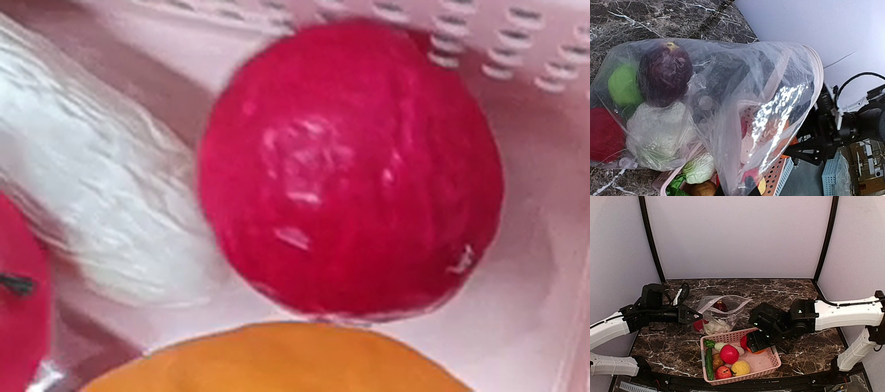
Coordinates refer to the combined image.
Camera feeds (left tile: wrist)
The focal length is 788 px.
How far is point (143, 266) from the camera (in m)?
0.194
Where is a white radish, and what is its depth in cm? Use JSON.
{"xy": [28, 140], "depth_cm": 19.3}
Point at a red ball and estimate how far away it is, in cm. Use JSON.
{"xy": [347, 168], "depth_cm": 15.8}
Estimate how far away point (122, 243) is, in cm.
19.3
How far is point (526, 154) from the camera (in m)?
0.217
